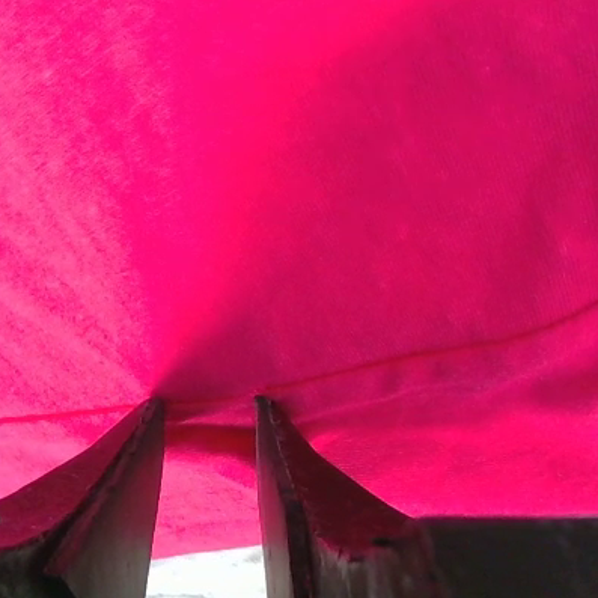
**Q: lateral offset of the cloth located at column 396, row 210 from the end effector's fingertips.**
right: 38 mm

**By how much should the gripper move forward to bring its tips level with the cloth?**
roughly 12 mm

